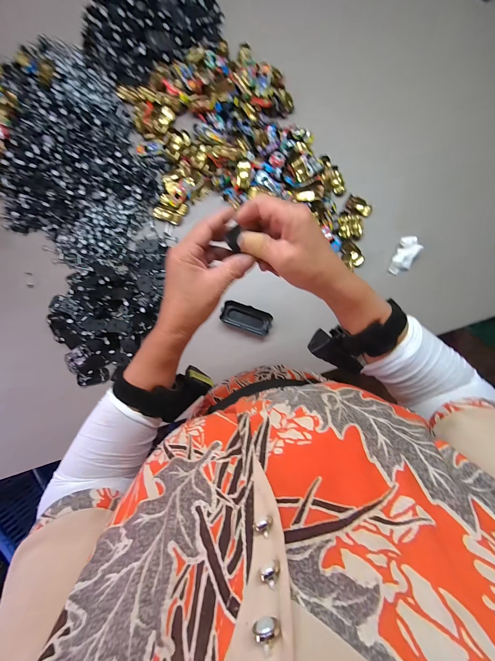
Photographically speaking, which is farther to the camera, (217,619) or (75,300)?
(75,300)

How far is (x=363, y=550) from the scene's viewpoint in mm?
131

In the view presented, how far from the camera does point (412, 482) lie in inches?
6.28

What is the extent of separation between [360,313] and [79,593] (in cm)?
30.7

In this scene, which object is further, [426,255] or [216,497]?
[426,255]

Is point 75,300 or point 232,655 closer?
point 232,655

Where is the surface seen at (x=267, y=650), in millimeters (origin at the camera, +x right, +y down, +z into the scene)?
(9, 139, 107)

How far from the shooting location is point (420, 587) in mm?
118

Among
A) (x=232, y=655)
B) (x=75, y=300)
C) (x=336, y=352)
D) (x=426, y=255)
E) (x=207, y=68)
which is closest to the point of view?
(x=232, y=655)

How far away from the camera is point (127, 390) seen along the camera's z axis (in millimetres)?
268

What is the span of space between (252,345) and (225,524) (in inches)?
15.48

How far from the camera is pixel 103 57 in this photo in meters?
0.54

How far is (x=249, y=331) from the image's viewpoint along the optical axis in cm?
54.3

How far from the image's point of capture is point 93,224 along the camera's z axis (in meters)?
0.51

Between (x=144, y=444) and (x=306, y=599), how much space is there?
21.9 cm

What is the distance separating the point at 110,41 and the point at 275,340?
29.03 inches

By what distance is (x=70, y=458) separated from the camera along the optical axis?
260mm

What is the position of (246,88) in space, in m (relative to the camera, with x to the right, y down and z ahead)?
(-0.003, -0.545, 0.555)

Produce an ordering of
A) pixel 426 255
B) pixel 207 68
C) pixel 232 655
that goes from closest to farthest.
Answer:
1. pixel 232 655
2. pixel 207 68
3. pixel 426 255

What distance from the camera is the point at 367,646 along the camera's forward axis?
10.5 cm

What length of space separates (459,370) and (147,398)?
1.097ft

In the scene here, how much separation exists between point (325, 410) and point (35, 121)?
0.77 m

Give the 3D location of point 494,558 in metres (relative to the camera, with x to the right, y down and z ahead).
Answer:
(0.124, 0.114, 0.123)
